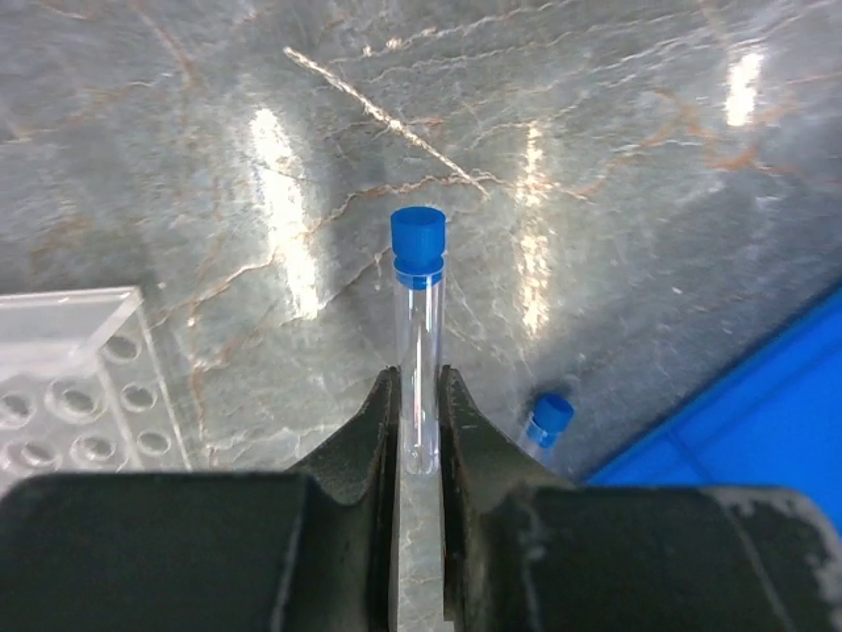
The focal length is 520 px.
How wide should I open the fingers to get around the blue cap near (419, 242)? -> Probably around 1.2 cm.
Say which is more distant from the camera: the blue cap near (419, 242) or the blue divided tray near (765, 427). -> The blue divided tray lies farther out.
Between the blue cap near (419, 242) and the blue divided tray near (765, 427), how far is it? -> They're about 15.2 cm apart.
